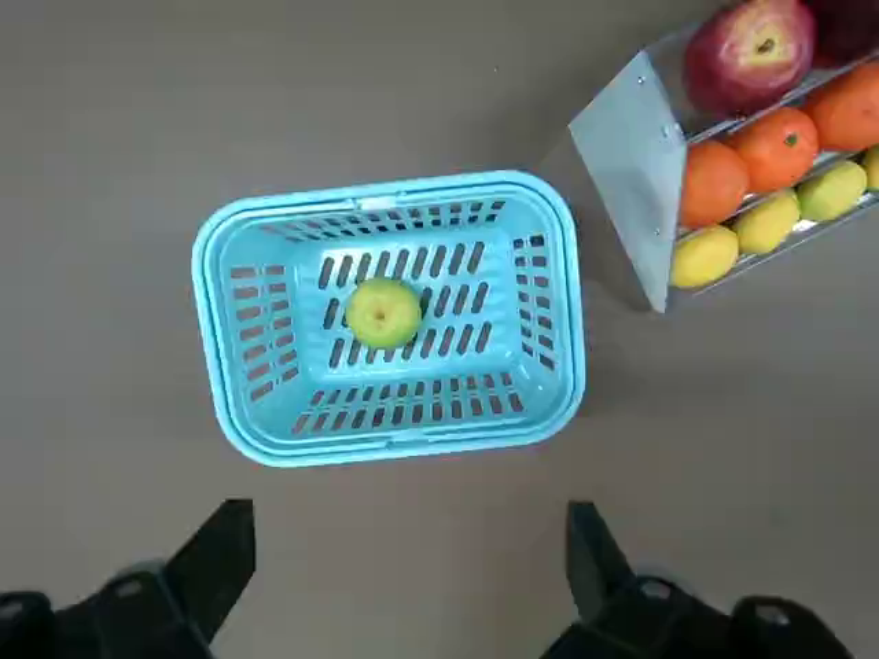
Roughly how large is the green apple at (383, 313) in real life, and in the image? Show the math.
Real span ≈ 7.9 cm
Edges: (346, 313), (420, 313)
Span in pixels = 420 - 346 = 74 px
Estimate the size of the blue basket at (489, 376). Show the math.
Real span ≈ 32.1 cm
Edges: (203, 340), (580, 300)
Span in pixels = √((580 - 203)² + (340 - 300)²) = 379 px
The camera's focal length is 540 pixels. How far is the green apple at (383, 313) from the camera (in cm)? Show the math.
Distance = focal length · real span / span in pixels = 540 · 7.9 / 74 = 57.6 cm
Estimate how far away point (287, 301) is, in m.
0.61
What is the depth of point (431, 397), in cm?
55.9
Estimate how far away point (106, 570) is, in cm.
67.5
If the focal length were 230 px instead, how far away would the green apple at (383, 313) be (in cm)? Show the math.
Distance = focal length · real span / span in pixels = 230 · 7.9 / 74 = 24.6 cm
